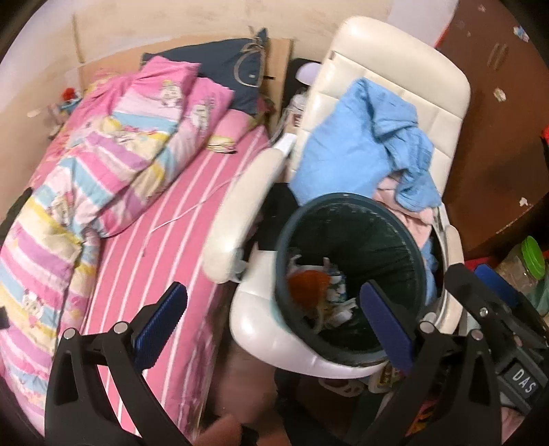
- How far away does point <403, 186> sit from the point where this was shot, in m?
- roughly 0.413 m
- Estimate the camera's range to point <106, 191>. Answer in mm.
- roughly 467 mm
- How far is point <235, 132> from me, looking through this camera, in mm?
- roughly 750 mm
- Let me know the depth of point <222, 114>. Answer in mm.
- roughly 713 mm
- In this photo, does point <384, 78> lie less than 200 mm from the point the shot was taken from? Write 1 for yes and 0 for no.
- 0
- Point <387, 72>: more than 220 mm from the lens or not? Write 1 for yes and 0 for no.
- 1
